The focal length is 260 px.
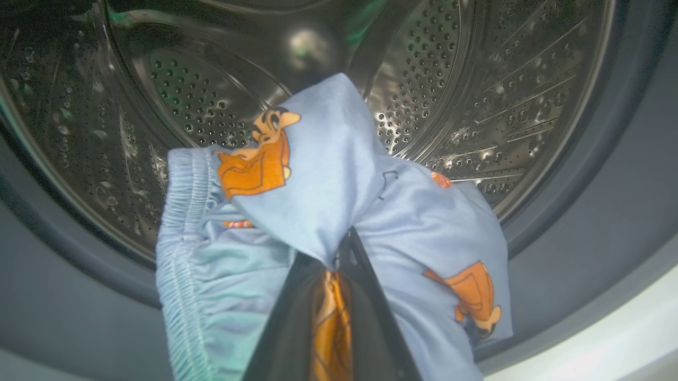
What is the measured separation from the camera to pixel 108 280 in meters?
0.141

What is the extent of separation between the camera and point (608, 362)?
0.483ft

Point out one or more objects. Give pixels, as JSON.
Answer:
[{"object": "gasket", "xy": [608, 211]}]

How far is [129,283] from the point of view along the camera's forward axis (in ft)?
0.492
